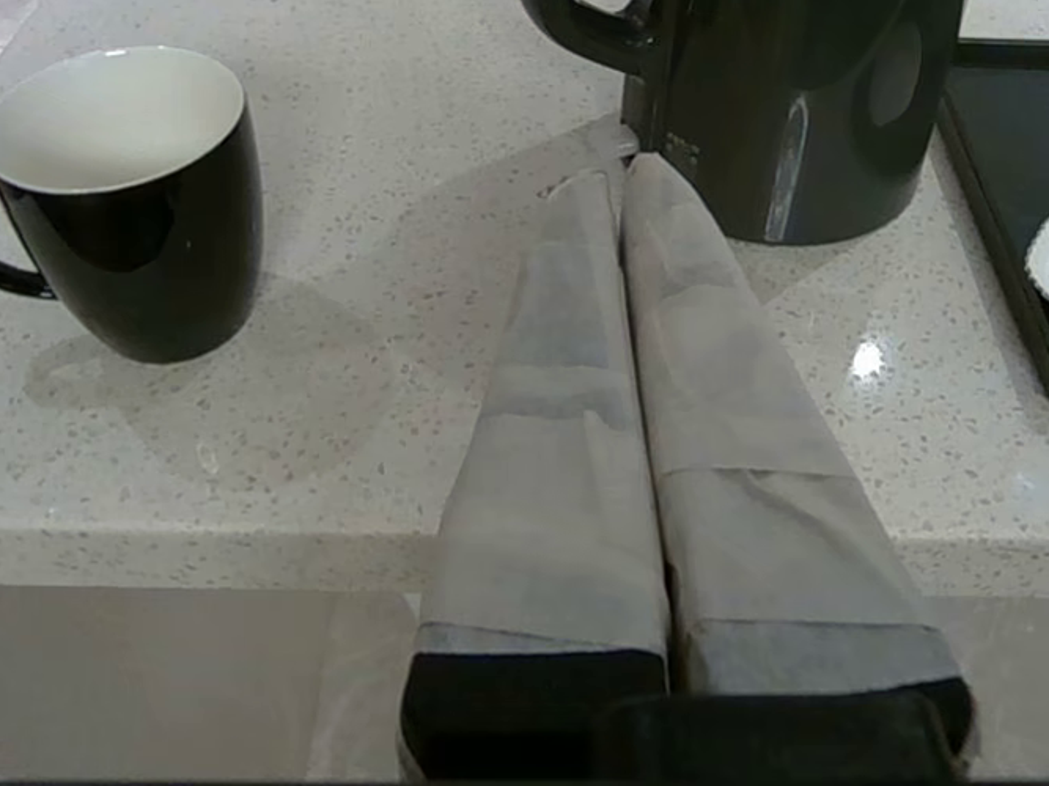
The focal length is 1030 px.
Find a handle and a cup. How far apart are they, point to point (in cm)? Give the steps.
Handle: pixel (7, 282), depth ≈ 36.0 cm
Cup: pixel (112, 159), depth ≈ 35.5 cm
Gap in the image plane ≈ 5.8 cm
Depth gap = 36.0 − 35.5 = 0.5 cm
Total distance = √(gap in the image plane² + depth gap²) = √(5.8² + 0.5²) = 5.8 cm
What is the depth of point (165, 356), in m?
0.366
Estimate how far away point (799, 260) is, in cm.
43.3
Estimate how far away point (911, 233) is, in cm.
44.4
